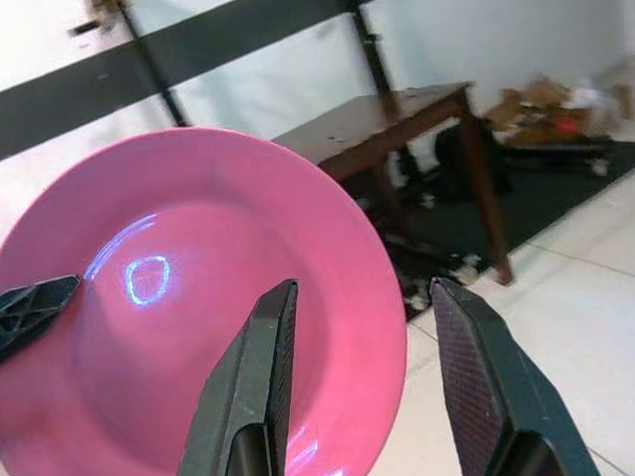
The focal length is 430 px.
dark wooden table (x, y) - x=404, y=119
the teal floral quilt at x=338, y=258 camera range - not found
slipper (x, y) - no slipper visible
